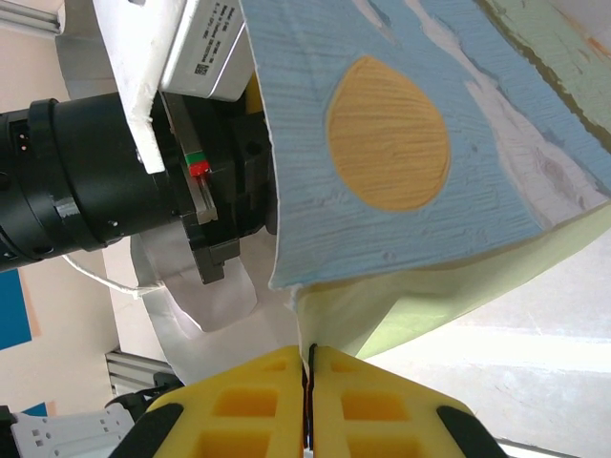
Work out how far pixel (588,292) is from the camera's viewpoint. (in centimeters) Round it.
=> 27 centimeters
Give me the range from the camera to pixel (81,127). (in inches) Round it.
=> 5 inches
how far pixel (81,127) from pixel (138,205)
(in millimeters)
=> 33 millimeters
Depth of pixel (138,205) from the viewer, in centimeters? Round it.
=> 14 centimeters
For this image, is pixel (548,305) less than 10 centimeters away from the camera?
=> no
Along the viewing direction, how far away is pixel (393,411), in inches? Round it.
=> 3 inches
